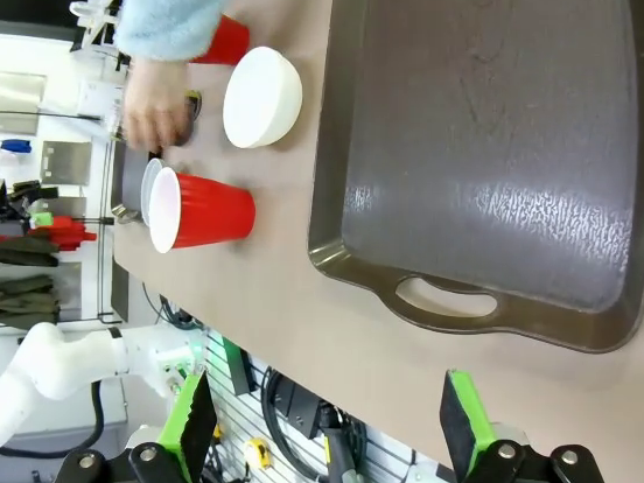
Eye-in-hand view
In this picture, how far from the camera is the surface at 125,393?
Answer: Looking through the camera, the surface at 125,393 is about 4116mm away.
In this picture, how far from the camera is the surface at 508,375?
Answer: Looking through the camera, the surface at 508,375 is about 269mm away.
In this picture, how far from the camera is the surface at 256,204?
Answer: Looking through the camera, the surface at 256,204 is about 508mm away.
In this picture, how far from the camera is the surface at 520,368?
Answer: Looking through the camera, the surface at 520,368 is about 262mm away.
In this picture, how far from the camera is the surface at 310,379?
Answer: Looking through the camera, the surface at 310,379 is about 425mm away.
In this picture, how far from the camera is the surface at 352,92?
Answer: Looking through the camera, the surface at 352,92 is about 382mm away.
